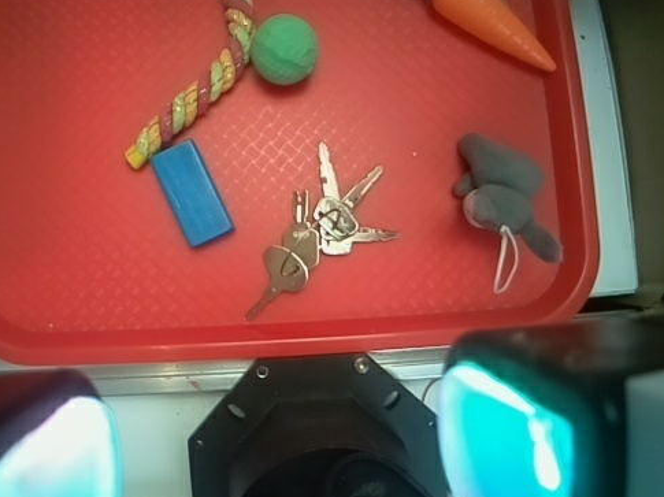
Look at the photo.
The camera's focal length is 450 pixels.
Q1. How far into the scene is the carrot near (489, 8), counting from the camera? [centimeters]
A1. 31.3

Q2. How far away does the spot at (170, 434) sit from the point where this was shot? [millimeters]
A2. 304

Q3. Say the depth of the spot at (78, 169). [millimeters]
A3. 298

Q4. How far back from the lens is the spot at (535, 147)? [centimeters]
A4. 33.6

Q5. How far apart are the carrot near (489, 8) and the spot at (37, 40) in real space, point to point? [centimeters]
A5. 32.5

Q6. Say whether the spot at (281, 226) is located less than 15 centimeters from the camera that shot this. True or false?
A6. false

